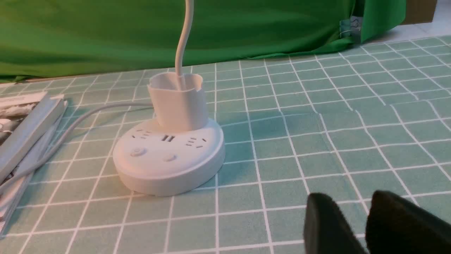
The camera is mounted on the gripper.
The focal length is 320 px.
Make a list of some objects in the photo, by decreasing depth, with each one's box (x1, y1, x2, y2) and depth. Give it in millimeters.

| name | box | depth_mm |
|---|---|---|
| green cloth | [361, 0, 406, 42] | 621 |
| green cloth | [0, 0, 406, 82] | 615 |
| green cloth | [0, 36, 451, 254] | 417 |
| white round device | [113, 119, 225, 196] | 355 |

